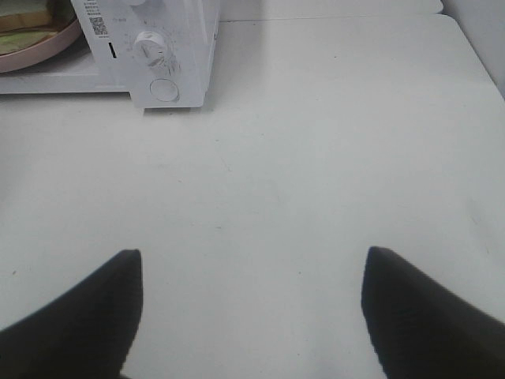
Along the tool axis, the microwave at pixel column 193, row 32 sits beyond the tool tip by 38.3 cm.
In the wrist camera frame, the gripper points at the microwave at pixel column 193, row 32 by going up.
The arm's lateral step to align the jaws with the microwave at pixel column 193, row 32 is 6.0 cm left.
